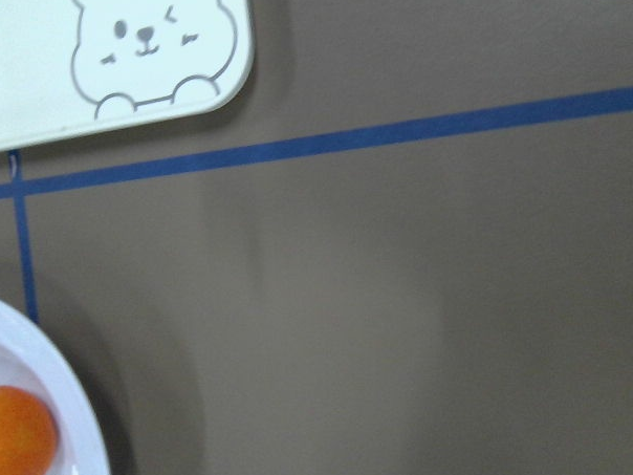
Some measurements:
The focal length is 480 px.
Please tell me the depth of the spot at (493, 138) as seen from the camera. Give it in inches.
8.8 inches
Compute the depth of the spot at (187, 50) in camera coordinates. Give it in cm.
27.3 centimeters
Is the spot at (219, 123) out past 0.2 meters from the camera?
yep
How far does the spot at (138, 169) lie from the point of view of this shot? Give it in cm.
29.0 centimeters
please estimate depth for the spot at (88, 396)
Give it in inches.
12.4 inches
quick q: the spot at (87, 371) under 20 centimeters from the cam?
nope
